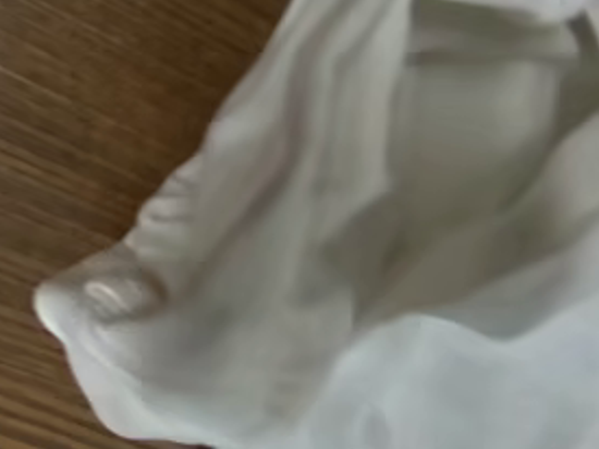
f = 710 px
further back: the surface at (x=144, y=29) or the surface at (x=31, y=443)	the surface at (x=31, y=443)
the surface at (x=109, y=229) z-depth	148 mm
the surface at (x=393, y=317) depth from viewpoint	170 mm
